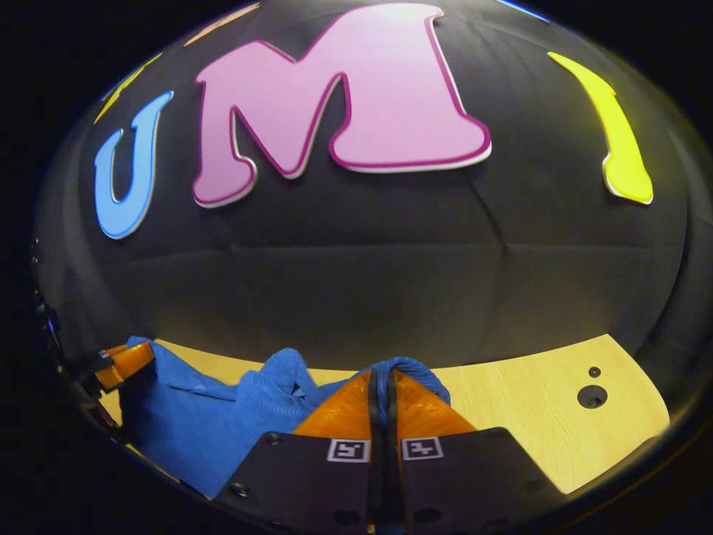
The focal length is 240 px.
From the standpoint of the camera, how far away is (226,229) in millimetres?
275

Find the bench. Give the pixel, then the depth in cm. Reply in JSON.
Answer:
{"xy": [519, 386], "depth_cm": 24.7}

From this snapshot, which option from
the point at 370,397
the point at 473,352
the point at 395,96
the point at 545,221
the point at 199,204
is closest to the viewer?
the point at 370,397

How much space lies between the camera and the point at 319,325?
0.32m

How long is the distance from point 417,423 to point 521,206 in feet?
0.81

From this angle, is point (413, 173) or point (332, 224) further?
point (332, 224)

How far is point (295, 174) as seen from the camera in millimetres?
228

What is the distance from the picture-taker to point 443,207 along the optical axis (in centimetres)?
22.0

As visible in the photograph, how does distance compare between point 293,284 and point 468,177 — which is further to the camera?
point 293,284

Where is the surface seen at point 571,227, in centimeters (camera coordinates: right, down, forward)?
(25.6, -5.9, 19.5)

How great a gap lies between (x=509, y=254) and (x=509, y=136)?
15.1cm

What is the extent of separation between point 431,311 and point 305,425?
0.23 metres

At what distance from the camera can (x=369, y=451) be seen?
0.06 metres

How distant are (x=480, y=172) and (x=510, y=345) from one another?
288mm

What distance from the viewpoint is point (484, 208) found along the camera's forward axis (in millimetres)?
211

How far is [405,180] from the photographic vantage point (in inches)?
8.40

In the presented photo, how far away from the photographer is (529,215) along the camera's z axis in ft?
0.67

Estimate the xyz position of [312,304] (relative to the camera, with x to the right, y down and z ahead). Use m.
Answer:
(-0.058, 0.054, 0.305)
